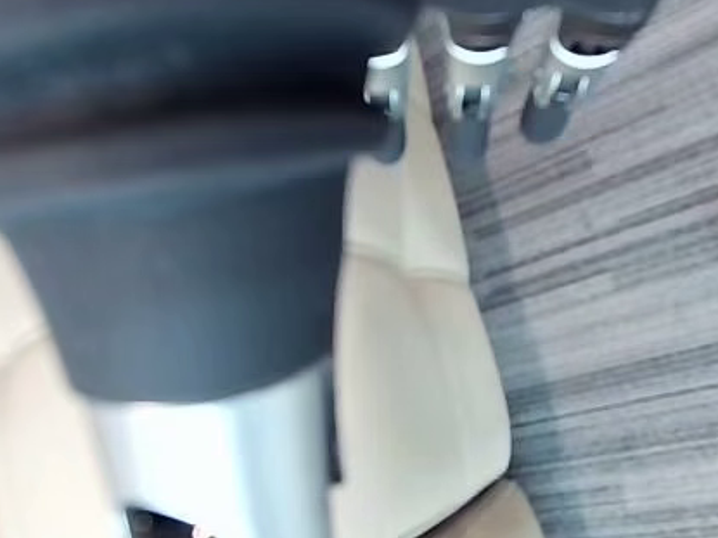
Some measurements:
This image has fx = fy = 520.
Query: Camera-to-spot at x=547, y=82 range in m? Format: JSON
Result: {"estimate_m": 0.141}
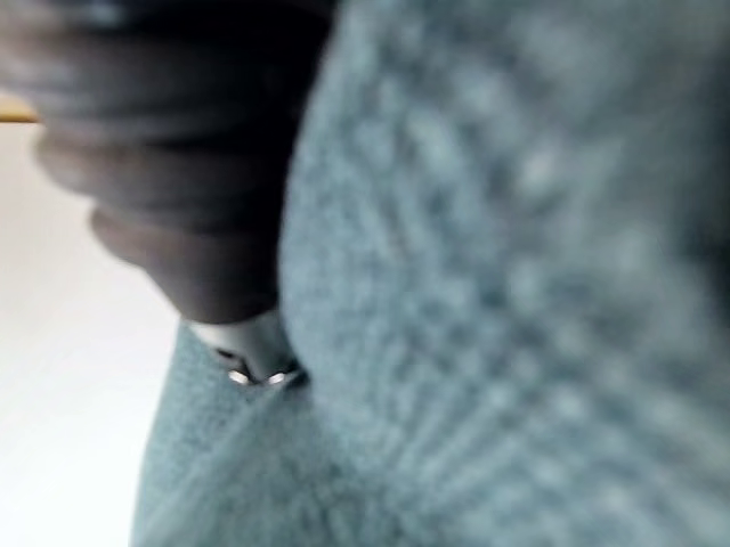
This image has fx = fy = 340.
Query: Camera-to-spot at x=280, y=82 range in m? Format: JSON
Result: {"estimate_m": 0.063}
